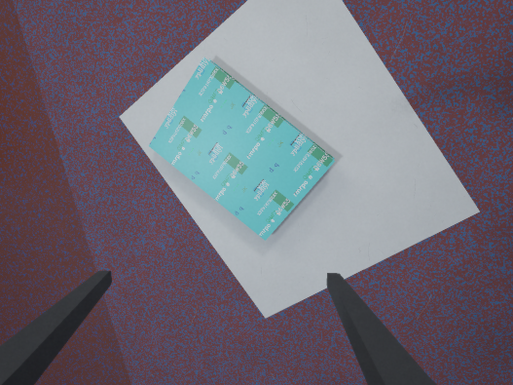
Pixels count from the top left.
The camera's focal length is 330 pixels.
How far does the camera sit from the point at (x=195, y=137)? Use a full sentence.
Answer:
The point at (x=195, y=137) has a depth from the camera of 37.4 cm.
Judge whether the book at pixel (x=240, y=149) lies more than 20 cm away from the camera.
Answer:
Yep
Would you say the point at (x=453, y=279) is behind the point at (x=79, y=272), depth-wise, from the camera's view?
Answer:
Nope
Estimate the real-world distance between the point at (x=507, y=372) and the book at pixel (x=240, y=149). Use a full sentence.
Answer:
The distance of the point at (x=507, y=372) from the book at pixel (x=240, y=149) is about 40.2 cm.
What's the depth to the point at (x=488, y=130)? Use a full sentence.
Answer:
The point at (x=488, y=130) is at a depth of 33.2 cm.
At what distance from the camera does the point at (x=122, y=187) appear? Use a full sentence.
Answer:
In camera coordinates, the point at (x=122, y=187) has a depth of 43.4 cm.
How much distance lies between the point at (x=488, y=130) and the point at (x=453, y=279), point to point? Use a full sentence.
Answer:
The distance from the point at (x=488, y=130) to the point at (x=453, y=279) is 16.6 cm.
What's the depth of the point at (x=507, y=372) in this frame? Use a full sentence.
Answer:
Relative to the camera, the point at (x=507, y=372) sits at a depth of 39.3 cm.
